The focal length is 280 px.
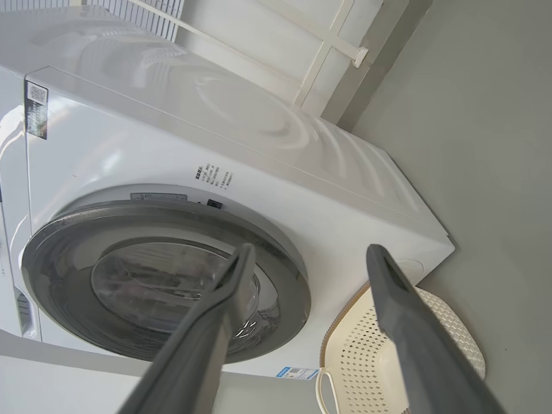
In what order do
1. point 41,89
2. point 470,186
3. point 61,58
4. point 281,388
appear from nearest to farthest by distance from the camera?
1. point 41,89
2. point 61,58
3. point 470,186
4. point 281,388

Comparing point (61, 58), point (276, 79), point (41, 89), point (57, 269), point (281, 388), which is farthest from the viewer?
point (276, 79)

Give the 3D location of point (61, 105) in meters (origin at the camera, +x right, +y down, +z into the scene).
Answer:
(-0.251, -0.118, 0.356)

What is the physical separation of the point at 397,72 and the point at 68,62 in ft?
3.288

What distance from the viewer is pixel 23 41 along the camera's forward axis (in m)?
0.396

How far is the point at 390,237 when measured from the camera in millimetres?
495

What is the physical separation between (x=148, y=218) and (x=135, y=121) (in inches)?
4.86

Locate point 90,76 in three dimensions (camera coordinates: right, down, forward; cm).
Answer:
(-24.5, -17.2, 40.3)

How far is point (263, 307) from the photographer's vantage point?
0.564 m

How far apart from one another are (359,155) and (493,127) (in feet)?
0.957

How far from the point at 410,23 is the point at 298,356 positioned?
1.173 m

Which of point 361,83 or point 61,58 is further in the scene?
point 361,83

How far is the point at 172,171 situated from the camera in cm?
40.8

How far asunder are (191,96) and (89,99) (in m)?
0.175

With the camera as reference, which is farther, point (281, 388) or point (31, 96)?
point (281, 388)

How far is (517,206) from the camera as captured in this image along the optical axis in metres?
0.465

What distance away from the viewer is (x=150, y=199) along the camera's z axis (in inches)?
15.92

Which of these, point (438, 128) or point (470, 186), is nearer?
point (470, 186)

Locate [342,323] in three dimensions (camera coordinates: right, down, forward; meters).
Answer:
(0.148, 0.264, 0.609)

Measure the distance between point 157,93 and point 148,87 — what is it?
0.016 meters

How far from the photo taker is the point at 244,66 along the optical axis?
4.311ft

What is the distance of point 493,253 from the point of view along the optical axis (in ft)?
1.568

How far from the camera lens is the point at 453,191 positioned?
2.003ft
